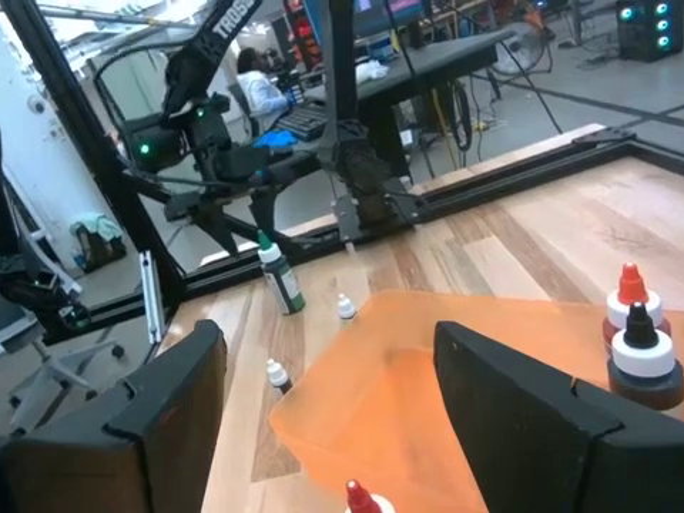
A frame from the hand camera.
can u tell if the pink-topped bottle seen at (631,292) is left or right of gripper Answer: The pink-topped bottle seen at (631,292) lies to the gripper's right.
How far in front of the tool tip does the pink-topped bottle seen at (631,292) sit along the gripper's axis, ignoring sideways offset? A rough figure will do. Answer: Depth-wise, along the approach, the pink-topped bottle seen at (631,292) lies in front of the fingers by 15 centimetres.
